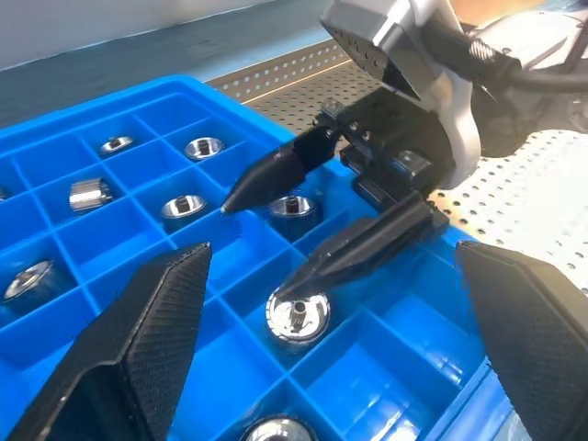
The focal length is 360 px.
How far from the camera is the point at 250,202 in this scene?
0.664ft

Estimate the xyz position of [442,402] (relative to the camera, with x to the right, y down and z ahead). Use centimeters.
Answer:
(7.2, 8.5, 17.0)

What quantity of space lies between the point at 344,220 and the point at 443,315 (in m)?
0.084

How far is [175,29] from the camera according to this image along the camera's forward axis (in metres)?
0.630

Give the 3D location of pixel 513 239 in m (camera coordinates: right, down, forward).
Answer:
(0.173, 0.011, 0.279)

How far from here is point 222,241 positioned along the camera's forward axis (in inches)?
10.03

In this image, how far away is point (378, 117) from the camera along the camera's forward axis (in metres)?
0.183

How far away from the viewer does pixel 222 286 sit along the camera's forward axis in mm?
234

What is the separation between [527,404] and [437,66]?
11.5cm

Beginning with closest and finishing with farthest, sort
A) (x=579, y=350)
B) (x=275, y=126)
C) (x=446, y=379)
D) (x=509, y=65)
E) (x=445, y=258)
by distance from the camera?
(x=579, y=350) < (x=509, y=65) < (x=446, y=379) < (x=445, y=258) < (x=275, y=126)

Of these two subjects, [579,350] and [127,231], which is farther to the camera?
[127,231]

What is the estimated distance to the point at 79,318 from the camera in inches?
8.04

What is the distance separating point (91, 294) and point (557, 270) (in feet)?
0.703

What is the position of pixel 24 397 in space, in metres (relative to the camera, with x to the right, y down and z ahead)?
(-0.127, 0.082, 0.170)

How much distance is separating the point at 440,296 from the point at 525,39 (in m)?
0.143

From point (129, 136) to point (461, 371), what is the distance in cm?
32.5

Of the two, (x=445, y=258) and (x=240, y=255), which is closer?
(x=445, y=258)

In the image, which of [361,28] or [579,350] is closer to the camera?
[579,350]

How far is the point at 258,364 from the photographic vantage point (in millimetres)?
190

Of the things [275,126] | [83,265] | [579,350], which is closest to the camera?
[579,350]

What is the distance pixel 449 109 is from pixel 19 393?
0.771ft

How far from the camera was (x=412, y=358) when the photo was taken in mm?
175

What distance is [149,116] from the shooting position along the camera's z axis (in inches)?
13.34
